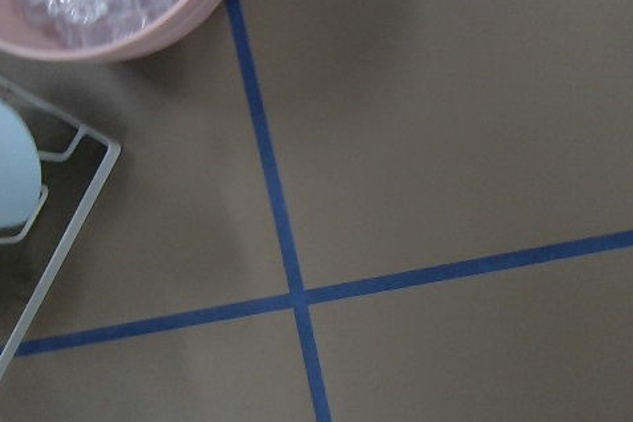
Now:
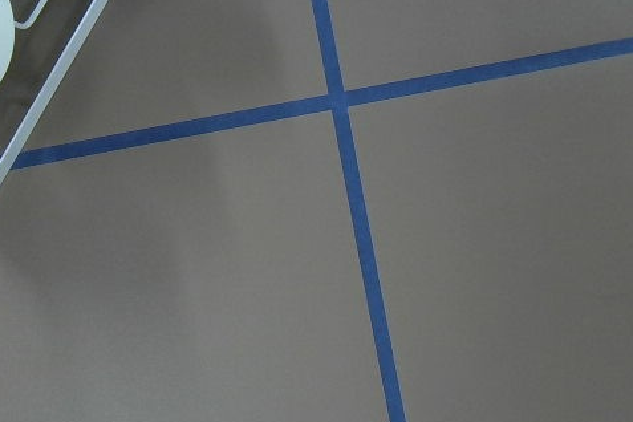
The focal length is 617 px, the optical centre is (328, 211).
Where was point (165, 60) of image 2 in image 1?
[141, 260]
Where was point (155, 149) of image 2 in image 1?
[134, 342]
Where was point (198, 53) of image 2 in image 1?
[170, 254]
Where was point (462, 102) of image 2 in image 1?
[418, 302]
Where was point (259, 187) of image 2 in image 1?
[226, 380]
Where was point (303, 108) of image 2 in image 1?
[265, 305]
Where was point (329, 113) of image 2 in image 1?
[291, 311]
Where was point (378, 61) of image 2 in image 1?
[336, 261]
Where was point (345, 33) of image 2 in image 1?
[304, 235]
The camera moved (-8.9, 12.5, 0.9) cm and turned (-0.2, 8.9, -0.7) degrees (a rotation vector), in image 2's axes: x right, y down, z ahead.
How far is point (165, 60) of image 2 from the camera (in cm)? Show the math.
Match in image 1: (141, 260)
Lens distortion: small
With the camera's turn undone = (141, 260) rotated by (0.2, -8.9, 0.7) degrees = (30, 258)
Disparity in y = 258 - 60 = 198 px
Pixels from centre = 258 - 211 = 47 px
Depth = (focal length · move down - pixels from centre · move ahead) / disparity = (617 · 12.5 - 47 · 0.9) / 198 = (7712.5 - 42.3) / 198 = 7670.2 / 198 = 38.7 cm
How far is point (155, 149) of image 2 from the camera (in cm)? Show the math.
Match in image 1: (134, 342)
Lens distortion: small
With the camera's turn undone = (134, 342) rotated by (0.2, -8.9, 0.7) degrees = (21, 345)
Disparity in y = 345 - 149 = 196 px
Pixels from centre = 345 - 211 = 134 px
Depth = (focal length · move down - pixels from centre · move ahead) / disparity = (617 · 12.5 - 134 · 0.9) / 196 = (7712.5 - 120.6) / 196 = 7591.9 / 196 = 38.7 cm
